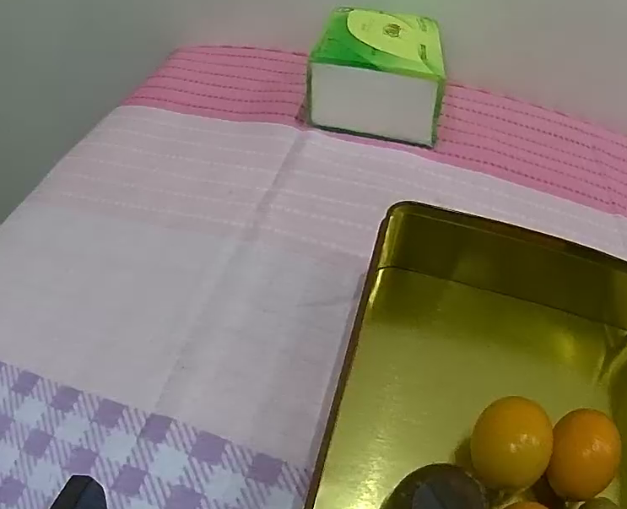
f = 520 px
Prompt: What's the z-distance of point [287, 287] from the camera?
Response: about 27.2 centimetres

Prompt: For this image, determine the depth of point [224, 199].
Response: about 32.2 centimetres

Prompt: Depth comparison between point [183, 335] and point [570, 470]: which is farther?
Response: point [183, 335]

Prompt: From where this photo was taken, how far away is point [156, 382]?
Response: about 22.6 centimetres

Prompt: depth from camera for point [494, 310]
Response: about 26.9 centimetres

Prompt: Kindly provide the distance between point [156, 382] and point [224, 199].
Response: about 13.5 centimetres

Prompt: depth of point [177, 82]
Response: about 44.0 centimetres

